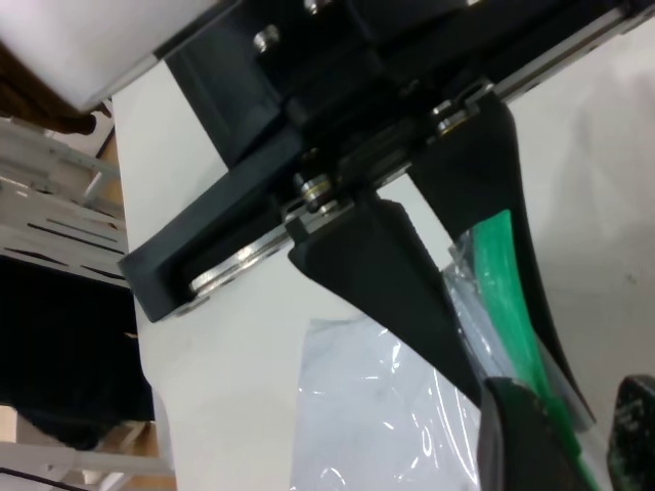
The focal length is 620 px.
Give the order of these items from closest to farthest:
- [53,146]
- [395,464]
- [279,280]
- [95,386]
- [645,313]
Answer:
1. [645,313]
2. [395,464]
3. [279,280]
4. [95,386]
5. [53,146]

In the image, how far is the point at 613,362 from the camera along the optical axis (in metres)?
0.21

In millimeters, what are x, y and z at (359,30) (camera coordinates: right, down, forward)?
(7, -43, 122)

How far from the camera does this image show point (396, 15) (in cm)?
12.5

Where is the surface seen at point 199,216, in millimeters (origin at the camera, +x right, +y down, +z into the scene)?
(-30, -8, 151)

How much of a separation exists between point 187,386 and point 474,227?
304 millimetres

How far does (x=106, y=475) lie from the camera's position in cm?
88.7

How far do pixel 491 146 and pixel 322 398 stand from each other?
0.646 ft

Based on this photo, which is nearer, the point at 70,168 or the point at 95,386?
the point at 95,386

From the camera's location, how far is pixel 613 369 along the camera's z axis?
0.676ft

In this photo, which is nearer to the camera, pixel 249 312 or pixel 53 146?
pixel 249 312

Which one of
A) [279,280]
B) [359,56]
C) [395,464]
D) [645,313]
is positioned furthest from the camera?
[279,280]

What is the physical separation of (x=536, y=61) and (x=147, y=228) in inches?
15.94

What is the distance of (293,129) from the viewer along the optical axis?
0.432ft

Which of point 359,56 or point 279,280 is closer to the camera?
point 359,56

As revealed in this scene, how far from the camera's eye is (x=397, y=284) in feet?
0.45

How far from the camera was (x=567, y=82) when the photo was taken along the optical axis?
0.809ft

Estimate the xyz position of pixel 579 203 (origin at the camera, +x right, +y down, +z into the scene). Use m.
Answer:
(0.094, -0.018, 0.230)

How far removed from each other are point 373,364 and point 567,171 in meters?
0.12

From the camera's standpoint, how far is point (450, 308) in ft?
0.44

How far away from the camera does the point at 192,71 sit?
0.14 meters

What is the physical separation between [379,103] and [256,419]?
0.803 ft
